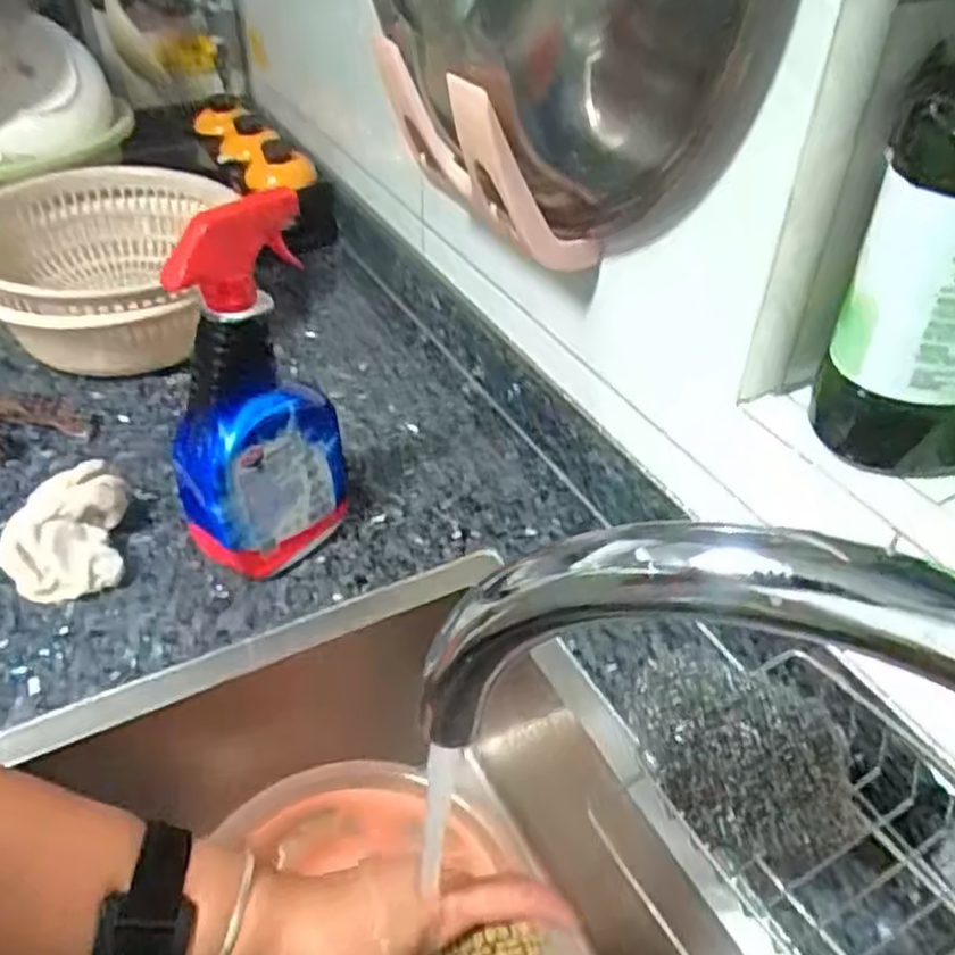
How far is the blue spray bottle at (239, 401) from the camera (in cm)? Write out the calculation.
Endpoints: (217, 205), (277, 574)
Real size ≈ 26.0 cm
Apparent size = sqrt((277 - 217)^2 + (574 - 205)^2) = 374 px
Focal length ≈ 840 px
Distance = focal length * real size / apparent size = 840 * 26.0 / 374 = 58.4 cm
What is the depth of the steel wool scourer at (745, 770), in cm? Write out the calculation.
Endpoints: (645, 757), (849, 757)
Real size ≈ 9.5 cm
Apparent size = 849 - 645 = 204 px
Distance = focal length * real size / apparent size = 840 * 9.5 / 204 = 39.1 cm
